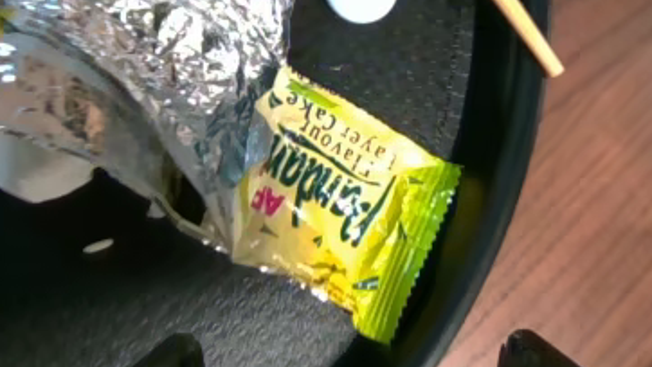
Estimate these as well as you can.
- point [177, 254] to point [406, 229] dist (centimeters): 6.3
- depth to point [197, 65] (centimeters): 12.8
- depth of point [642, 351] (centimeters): 20.0
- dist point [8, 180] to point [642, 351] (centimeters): 20.1
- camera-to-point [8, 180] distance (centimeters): 12.8
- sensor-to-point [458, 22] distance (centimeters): 17.9
